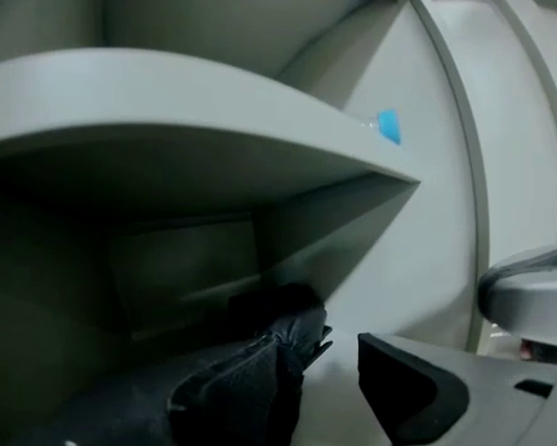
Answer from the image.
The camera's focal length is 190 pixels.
Query: Do you see a shelf anywhere?
Result: Yes
